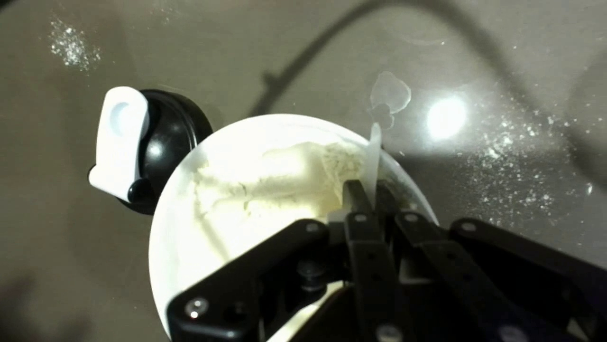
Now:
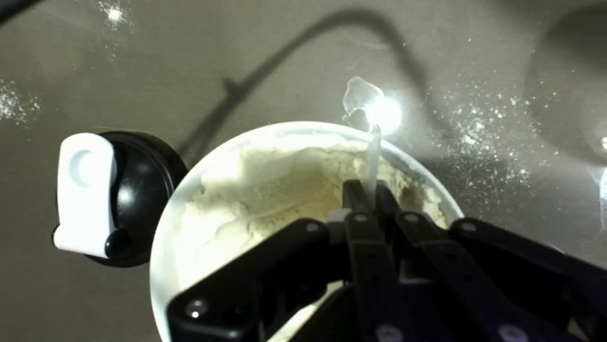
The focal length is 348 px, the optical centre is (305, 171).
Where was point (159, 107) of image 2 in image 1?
[198, 73]
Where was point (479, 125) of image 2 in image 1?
[507, 140]
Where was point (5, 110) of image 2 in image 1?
[73, 57]
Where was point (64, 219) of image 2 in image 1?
[99, 160]
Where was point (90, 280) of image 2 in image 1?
[119, 219]
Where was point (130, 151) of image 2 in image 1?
[164, 110]
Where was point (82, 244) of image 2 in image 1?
[110, 186]
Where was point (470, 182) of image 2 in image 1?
[485, 198]
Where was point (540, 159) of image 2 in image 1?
[569, 187]
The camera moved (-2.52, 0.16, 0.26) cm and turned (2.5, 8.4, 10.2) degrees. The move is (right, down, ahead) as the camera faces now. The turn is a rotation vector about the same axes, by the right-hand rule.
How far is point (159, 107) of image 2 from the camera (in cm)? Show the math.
Same point in image 1: (198, 73)
Lens distortion: small
With the camera's turn undone = (198, 73) rotated by (-2.5, -8.4, -10.2) degrees = (125, 110)
Shift in x = 125 − 159 = -34 px
Pixels from centre = 125 − 305 = -180 px
Depth = (focal length × move right − pixels from centre × move ahead) ÷ shift = (348 × (-2.52) − (-180) × 0.26) ÷ (-34) = (-876.96 − (-46.8)) ÷ (-34) = -830.16 ÷ (-34) = 24.4 cm
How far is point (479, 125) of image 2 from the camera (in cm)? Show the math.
Same point in image 1: (507, 140)
Lens distortion: small
With the camera's turn undone = (507, 140) rotated by (-2.5, -8.4, -10.2) degrees = (437, 128)
Shift in x = 437 − 479 = -42 px
Pixels from centre = 437 − 305 = 132 px
Depth = (focal length × move right − pixels from centre × move ahead) ÷ shift = (348 × (-2.52) − 132 × 0.26) ÷ (-42) = (-876.96 − 34.32) ÷ (-42) = -911.28 ÷ (-42) = 21.7 cm
